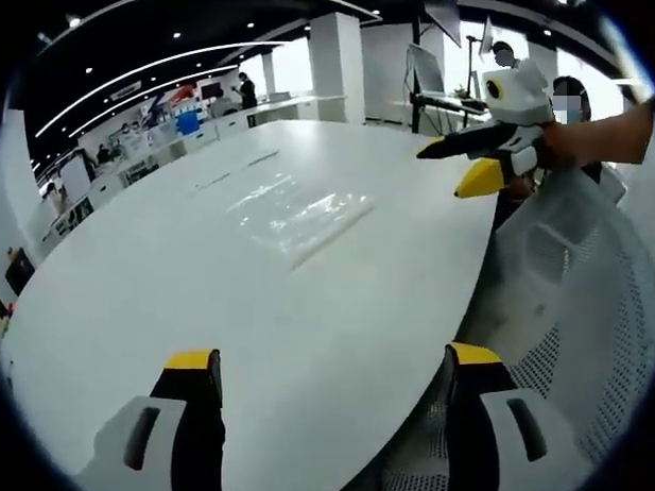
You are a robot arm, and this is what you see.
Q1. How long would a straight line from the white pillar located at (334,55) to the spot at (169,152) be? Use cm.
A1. 348.6 centimeters

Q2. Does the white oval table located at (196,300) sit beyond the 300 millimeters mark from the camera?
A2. No

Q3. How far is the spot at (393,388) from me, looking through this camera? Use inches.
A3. 5.8 inches

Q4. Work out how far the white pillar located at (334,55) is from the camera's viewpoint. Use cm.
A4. 326.2 centimeters

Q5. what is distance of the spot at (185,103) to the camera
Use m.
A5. 3.656 meters

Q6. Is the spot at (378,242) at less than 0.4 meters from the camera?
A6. Yes

